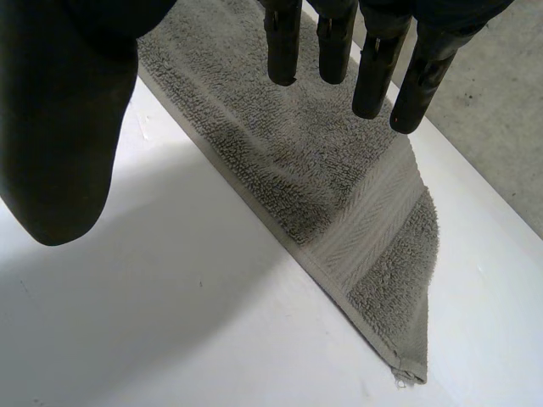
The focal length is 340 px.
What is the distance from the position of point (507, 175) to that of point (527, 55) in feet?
0.66

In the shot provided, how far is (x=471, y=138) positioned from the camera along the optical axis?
24.56 inches

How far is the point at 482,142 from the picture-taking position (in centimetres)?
61.5

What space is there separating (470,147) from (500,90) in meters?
0.11

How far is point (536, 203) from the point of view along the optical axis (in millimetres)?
591

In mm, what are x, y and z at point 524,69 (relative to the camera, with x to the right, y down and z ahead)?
(428, -219, 553)

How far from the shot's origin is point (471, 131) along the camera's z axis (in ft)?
2.04

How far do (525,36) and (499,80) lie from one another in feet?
0.23

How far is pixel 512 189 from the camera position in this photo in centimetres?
60.7

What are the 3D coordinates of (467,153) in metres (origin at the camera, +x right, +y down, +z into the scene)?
(0.379, -0.091, 0.633)

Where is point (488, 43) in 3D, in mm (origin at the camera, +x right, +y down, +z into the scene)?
(380, -272, 572)

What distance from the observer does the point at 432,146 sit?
22.25 inches

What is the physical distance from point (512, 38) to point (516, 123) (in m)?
0.14

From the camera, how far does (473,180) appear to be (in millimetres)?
582

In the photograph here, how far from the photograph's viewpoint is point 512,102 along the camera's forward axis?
1.881 ft

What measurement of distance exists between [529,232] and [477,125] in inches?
8.32

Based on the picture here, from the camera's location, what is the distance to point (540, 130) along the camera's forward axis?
56.1 centimetres

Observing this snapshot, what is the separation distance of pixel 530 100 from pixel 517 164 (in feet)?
0.36
